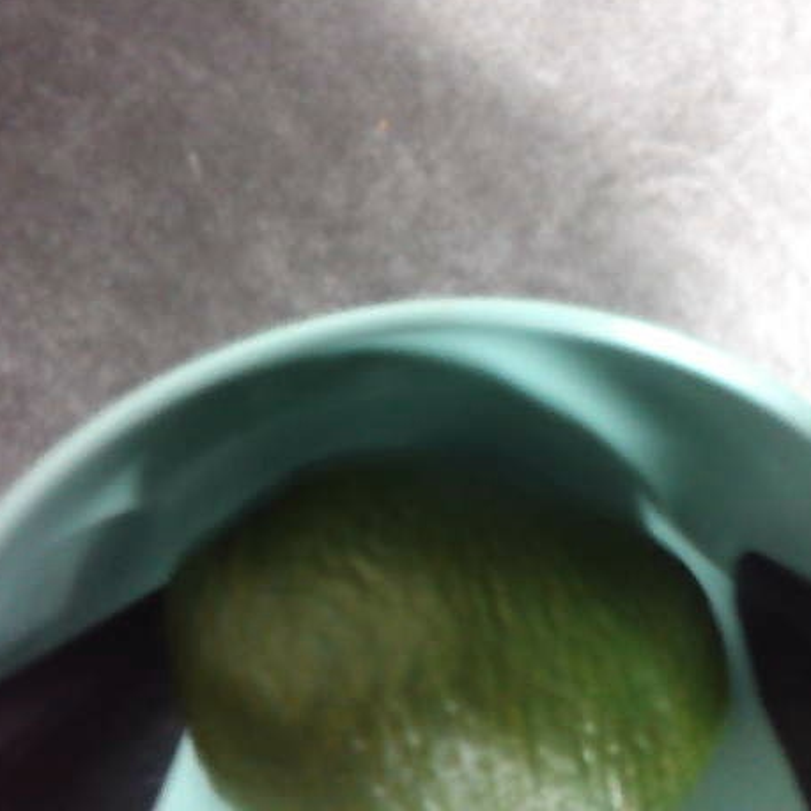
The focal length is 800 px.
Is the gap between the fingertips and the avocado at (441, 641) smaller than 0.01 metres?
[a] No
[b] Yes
[a] No
